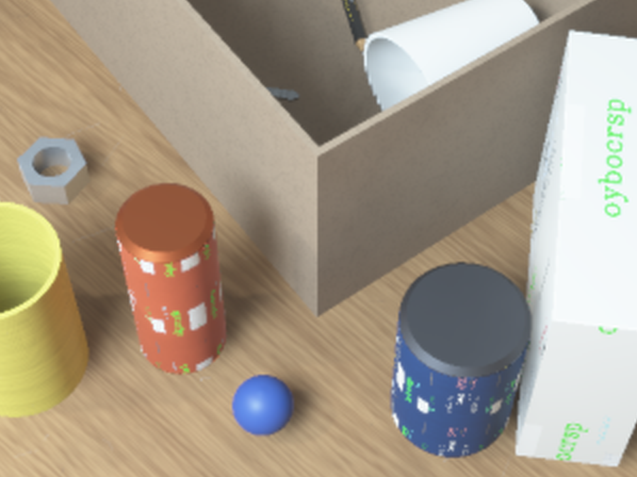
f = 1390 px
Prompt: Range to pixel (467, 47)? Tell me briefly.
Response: I'd say 0.905 metres.

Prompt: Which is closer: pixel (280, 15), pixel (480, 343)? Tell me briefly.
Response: Pixel (480, 343) is closer to the camera.

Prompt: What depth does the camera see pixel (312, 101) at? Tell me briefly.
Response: Its depth is about 0.983 metres.

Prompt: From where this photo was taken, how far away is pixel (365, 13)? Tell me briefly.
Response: Around 1.029 metres.

